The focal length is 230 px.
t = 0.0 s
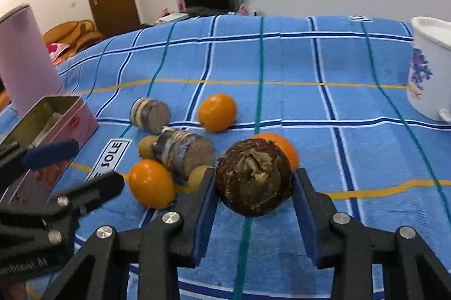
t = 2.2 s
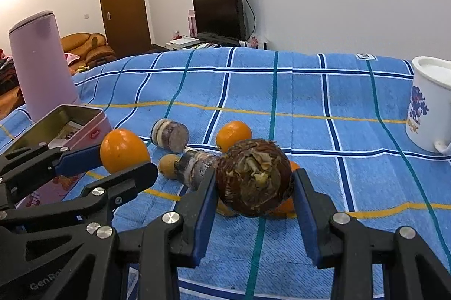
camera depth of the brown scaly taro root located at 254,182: 9.8 cm
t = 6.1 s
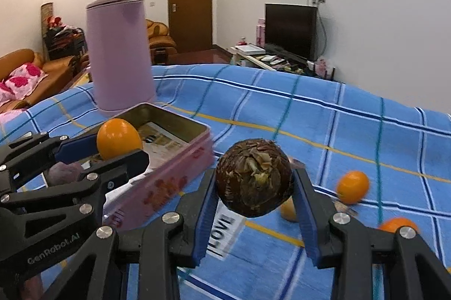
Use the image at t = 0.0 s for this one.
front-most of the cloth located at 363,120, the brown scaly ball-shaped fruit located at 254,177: the brown scaly ball-shaped fruit
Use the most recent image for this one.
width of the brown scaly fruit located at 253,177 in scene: 3.7 cm
